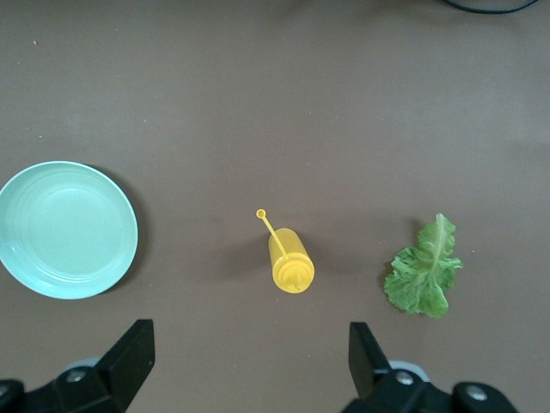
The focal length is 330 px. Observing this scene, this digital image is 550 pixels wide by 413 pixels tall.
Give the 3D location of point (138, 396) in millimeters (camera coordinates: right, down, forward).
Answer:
(-224, 305, 534)

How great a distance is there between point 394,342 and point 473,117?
379 mm

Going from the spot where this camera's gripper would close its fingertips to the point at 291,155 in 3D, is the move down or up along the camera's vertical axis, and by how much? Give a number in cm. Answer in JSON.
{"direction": "up", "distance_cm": 13.8}

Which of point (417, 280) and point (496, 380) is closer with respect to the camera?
point (417, 280)

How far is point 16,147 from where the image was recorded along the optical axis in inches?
18.46

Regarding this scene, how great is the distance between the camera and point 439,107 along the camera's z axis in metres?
0.498

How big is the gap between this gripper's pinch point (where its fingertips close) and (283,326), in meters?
0.391

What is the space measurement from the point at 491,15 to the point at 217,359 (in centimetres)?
67.0

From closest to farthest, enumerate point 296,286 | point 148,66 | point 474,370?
1. point 296,286
2. point 148,66
3. point 474,370

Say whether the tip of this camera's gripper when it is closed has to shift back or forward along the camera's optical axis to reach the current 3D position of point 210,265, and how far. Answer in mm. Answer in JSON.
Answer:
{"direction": "forward", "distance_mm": 346}

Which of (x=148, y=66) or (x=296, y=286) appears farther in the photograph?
(x=148, y=66)

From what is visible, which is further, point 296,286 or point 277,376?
point 277,376

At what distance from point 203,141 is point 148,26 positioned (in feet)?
0.568

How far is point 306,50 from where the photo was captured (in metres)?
0.475

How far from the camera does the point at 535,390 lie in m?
0.579

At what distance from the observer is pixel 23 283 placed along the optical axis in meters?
0.470

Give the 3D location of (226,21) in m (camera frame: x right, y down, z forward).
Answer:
(-0.071, -0.262, 0.463)

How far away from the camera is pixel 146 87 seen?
468 millimetres

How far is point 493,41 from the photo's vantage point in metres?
0.490

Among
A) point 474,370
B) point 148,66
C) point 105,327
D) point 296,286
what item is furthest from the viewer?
point 474,370

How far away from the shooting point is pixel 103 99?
467 mm

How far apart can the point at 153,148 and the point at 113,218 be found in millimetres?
120

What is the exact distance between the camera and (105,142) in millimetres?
475

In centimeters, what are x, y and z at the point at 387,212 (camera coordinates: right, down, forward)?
(17.1, 0.7, 51.7)

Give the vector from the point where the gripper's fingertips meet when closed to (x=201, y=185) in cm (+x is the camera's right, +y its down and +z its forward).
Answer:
(-10.1, -9.3, 32.8)

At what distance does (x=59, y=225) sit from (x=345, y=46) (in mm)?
491

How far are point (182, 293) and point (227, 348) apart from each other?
11.4 cm
